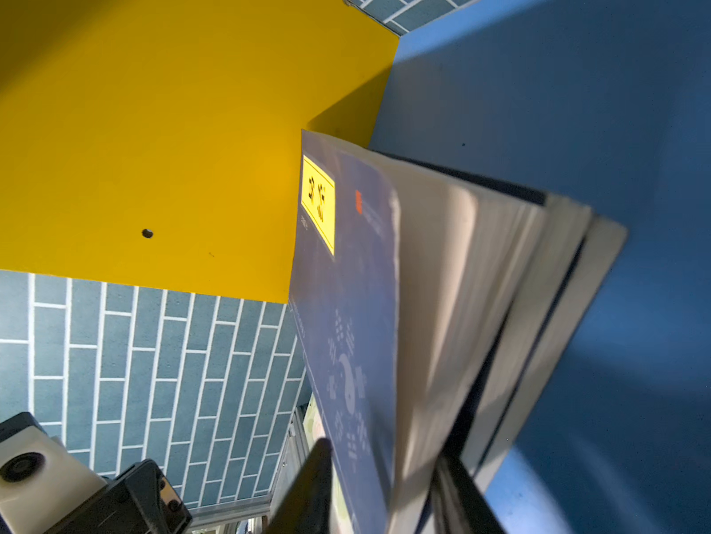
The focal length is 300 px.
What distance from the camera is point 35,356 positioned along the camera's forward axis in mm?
507

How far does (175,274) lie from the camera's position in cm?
21.9

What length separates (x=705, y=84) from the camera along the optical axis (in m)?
0.065

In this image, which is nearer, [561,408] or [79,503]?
[561,408]

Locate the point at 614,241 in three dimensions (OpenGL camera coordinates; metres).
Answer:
(0.066, 0.006, -0.072)

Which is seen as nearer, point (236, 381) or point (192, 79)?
point (192, 79)

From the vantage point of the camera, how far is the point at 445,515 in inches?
2.71

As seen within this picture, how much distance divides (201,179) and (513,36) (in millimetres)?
185

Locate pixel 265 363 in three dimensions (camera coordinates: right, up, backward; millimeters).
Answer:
(-191, -197, -657)

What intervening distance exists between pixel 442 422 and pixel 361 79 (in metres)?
0.213

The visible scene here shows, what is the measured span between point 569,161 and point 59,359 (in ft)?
2.346

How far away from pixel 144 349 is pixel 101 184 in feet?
1.552

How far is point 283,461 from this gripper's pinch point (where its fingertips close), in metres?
0.786

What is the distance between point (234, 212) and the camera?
0.712ft

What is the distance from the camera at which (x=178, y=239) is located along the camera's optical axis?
0.212 m

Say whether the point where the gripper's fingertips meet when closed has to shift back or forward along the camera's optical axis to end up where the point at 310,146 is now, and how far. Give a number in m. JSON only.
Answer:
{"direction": "forward", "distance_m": 0.093}

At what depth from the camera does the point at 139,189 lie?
0.195 meters

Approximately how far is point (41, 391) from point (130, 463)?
216mm

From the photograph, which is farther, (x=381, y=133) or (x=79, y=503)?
(x=79, y=503)

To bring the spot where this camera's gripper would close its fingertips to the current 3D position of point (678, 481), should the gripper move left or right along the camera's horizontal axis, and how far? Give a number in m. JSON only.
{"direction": "right", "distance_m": 0.064}

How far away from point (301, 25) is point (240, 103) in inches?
2.26

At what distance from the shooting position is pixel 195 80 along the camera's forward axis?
185 millimetres

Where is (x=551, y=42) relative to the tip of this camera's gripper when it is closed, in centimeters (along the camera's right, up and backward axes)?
(6.3, 12.7, -1.1)

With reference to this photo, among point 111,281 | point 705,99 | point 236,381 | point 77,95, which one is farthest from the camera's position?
point 236,381

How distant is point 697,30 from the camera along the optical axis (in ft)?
0.223

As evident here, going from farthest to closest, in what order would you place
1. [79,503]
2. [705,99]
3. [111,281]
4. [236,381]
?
[236,381], [79,503], [111,281], [705,99]

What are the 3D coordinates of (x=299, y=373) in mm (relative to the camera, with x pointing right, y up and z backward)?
(-124, -231, -697)
